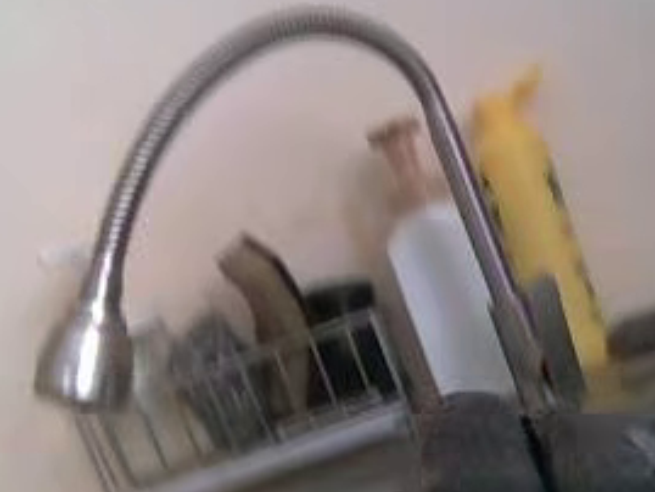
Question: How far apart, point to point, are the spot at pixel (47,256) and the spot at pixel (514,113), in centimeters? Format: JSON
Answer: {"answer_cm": 31.6}

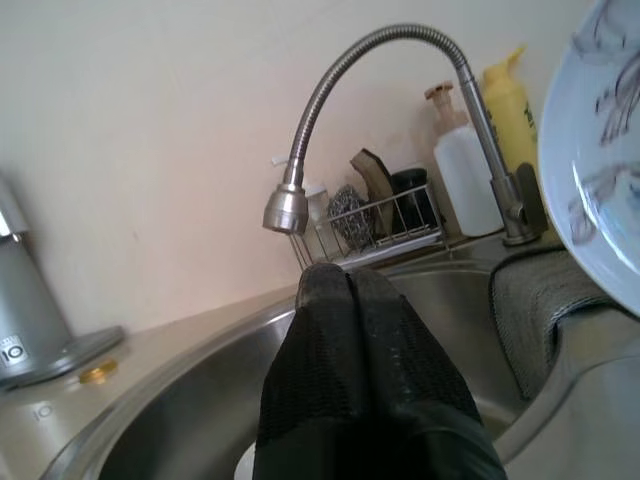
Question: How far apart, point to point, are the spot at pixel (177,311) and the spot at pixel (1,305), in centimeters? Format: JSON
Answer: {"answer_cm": 27.6}

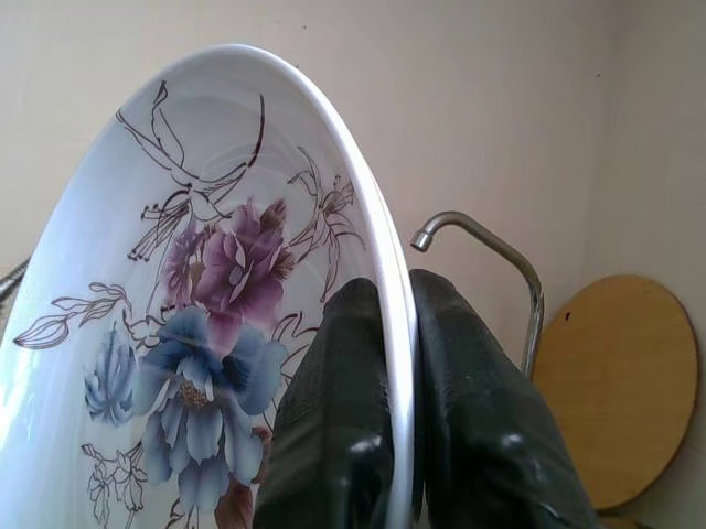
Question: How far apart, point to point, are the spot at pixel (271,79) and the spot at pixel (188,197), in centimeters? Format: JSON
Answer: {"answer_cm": 6.9}

